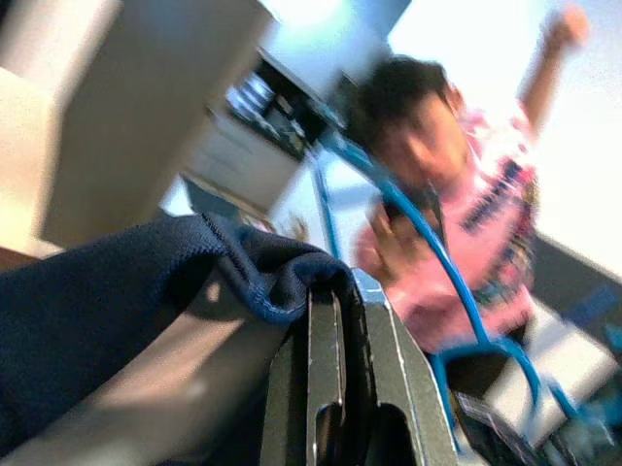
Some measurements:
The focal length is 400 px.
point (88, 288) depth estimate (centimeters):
8.0
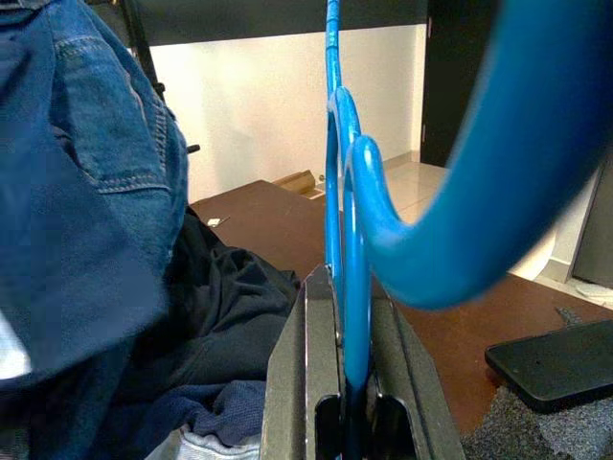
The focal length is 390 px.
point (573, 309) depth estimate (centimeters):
37.5
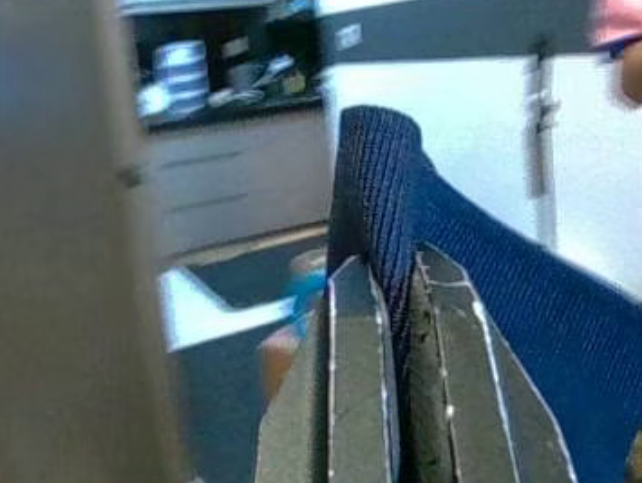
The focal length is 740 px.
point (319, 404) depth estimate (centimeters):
7.5
